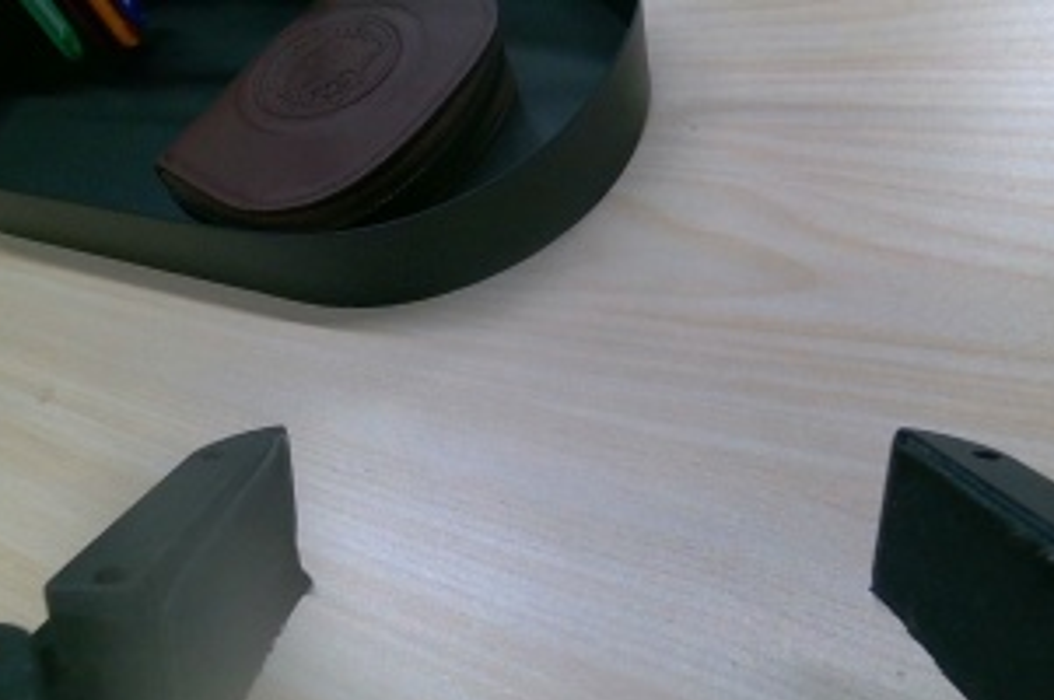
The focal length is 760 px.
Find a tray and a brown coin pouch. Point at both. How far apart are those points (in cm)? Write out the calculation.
Tray: at (36, 131), depth ≈ 31.4 cm
Brown coin pouch: at (351, 127), depth ≈ 21.1 cm
Gap in the image plane ≈ 15.9 cm
Depth gap = 31.4 - 21.1 = 10.3 cm
Total distance = √(gap in the image plane² + depth gap²) = √(15.9² + 10.3²) = 18.9 cm
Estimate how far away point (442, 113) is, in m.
0.210
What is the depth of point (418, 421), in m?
0.192
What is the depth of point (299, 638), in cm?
16.9
